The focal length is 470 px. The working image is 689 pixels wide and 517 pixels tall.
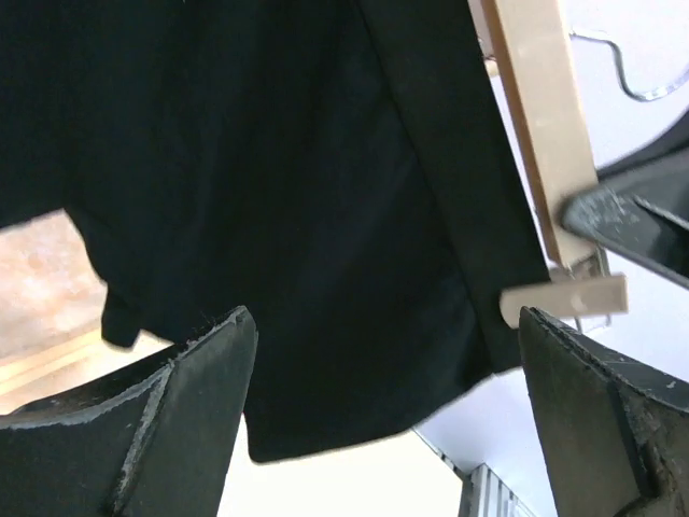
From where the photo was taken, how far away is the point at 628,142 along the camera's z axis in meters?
0.591

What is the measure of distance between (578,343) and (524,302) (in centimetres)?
10.7

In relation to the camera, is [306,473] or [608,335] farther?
[608,335]

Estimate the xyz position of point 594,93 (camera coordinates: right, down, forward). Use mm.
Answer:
(332, -220, 586)

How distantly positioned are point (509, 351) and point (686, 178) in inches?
4.29

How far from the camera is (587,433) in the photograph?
0.093m

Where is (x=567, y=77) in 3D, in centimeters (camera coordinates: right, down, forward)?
(8.6, -7.0, 17.0)

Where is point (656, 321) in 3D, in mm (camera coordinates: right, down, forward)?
(461, 93, 644)

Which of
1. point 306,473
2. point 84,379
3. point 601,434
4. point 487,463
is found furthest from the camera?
point 487,463

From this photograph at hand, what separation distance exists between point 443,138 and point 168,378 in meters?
0.143

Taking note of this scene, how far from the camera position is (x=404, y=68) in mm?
181

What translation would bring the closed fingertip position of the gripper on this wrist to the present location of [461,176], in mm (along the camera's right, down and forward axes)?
(36, -54, 46)

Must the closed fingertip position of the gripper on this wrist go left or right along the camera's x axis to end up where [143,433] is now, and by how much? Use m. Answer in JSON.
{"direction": "left", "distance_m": 0.049}

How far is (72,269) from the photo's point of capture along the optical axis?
1.779 feet

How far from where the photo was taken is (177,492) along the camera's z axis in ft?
0.319

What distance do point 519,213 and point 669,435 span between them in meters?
0.145

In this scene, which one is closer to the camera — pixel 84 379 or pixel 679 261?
pixel 679 261

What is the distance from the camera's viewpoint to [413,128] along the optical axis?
7.48 inches

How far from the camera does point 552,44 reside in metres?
0.166

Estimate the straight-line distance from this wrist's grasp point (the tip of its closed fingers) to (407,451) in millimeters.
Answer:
639

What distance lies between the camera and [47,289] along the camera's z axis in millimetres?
508

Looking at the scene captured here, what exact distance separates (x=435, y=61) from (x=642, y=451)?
0.506 feet

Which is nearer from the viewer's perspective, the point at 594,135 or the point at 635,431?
the point at 635,431

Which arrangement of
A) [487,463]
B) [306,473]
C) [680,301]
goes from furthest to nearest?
[487,463]
[680,301]
[306,473]

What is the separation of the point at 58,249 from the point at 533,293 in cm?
52.9

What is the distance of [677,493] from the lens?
63 millimetres

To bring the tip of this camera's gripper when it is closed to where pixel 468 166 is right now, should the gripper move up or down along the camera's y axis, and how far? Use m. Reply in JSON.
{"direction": "up", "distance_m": 0.058}
